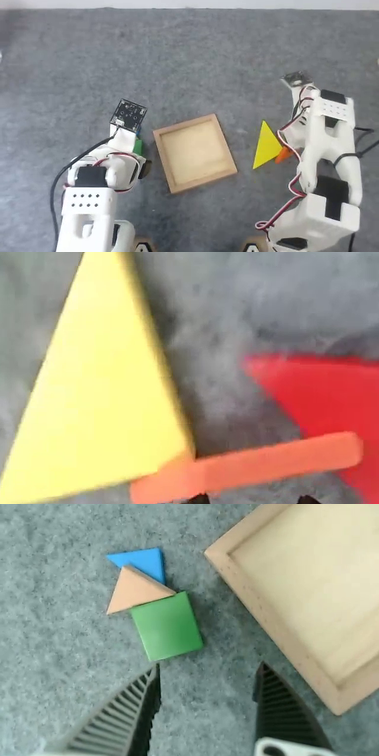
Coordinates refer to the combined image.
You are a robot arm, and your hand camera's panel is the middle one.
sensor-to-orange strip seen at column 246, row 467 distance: 13 cm.
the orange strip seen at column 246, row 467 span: 7 cm.
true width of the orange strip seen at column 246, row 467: 1 cm.
